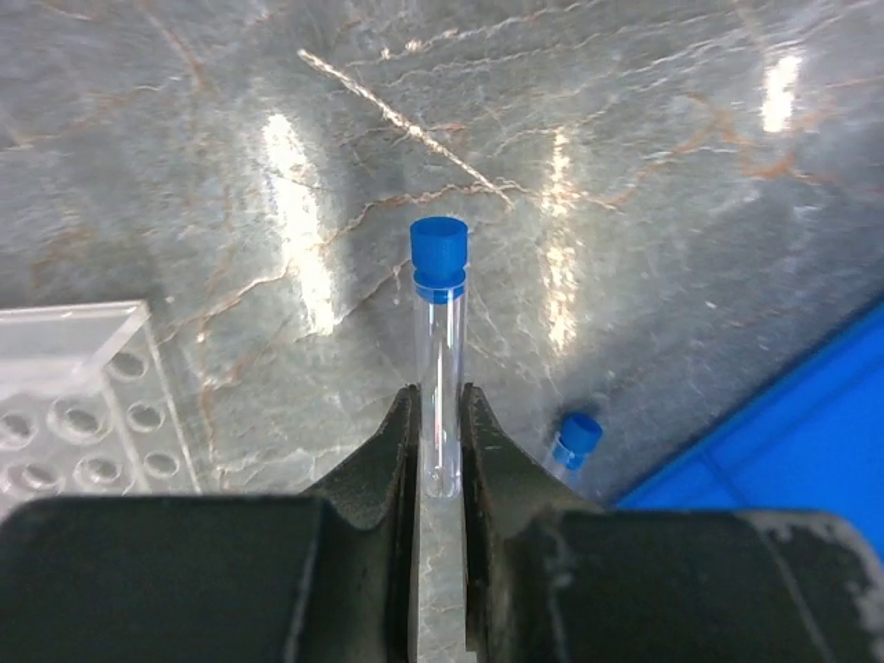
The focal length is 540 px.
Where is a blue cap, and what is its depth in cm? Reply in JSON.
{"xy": [439, 254], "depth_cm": 11.3}
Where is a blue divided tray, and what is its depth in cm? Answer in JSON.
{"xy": [803, 448], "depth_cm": 18.3}
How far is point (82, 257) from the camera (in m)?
0.150
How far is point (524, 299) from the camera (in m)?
0.170
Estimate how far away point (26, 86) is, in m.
0.131
